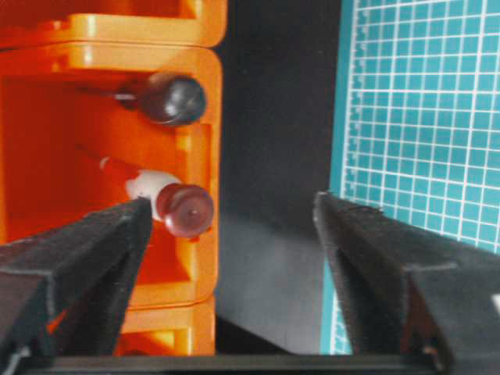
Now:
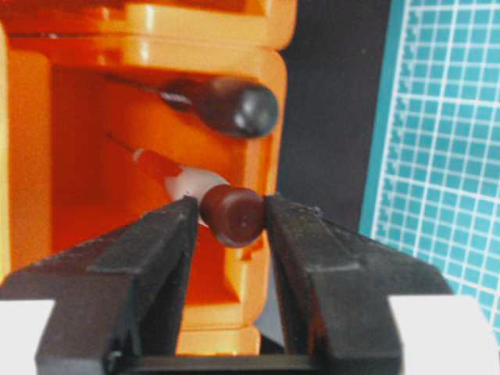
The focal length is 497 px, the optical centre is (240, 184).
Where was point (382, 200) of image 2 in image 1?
[345, 190]
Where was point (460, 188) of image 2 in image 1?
[414, 173]
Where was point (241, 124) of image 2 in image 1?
[172, 112]
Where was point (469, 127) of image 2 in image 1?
[417, 115]
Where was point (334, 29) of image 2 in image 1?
[293, 33]
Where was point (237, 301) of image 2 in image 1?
[188, 280]
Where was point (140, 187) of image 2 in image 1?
[112, 188]
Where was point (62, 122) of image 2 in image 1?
[39, 132]
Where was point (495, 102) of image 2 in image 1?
[438, 90]
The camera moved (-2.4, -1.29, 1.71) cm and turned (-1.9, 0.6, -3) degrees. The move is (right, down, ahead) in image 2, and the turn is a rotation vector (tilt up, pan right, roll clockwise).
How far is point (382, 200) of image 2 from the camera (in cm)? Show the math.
In image 1: (345, 190)
Lens distortion: small
Without the rotation = (345, 190) rotated by (1.9, -0.6, 3) degrees = (340, 179)
Parallax in x = 340 − 382 = -42 px
Pixels from centre = 340 − 240 = 100 px
Depth = (focal length × move right − pixels from centre × move ahead) / parallax = (497 × (-2.4) − 100 × 1.71) / (-42) = (-1192.8 − 171) / (-42) = -1363.8 / (-42) = 32.5 cm
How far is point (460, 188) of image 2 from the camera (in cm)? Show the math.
In image 1: (414, 173)
Lens distortion: small
Without the rotation = (414, 173) rotated by (1.9, -0.6, 3) degrees = (409, 166)
Parallax in x = 409 − 460 = -51 px
Pixels from centre = 409 − 240 = 169 px
Depth = (focal length × move right − pixels from centre × move ahead) / parallax = (497 × (-2.4) − 169 × 1.71) / (-51) = (-1192.8 − 288.99) / (-51) = -1481.79 / (-51) = 29.1 cm
